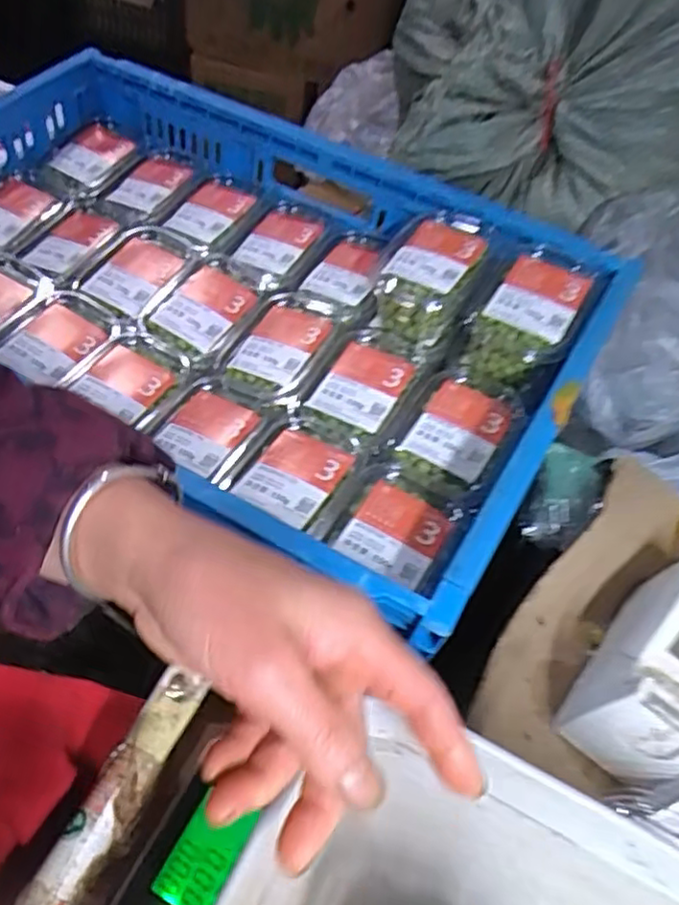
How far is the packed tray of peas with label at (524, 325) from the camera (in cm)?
55.1
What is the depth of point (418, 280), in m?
0.551
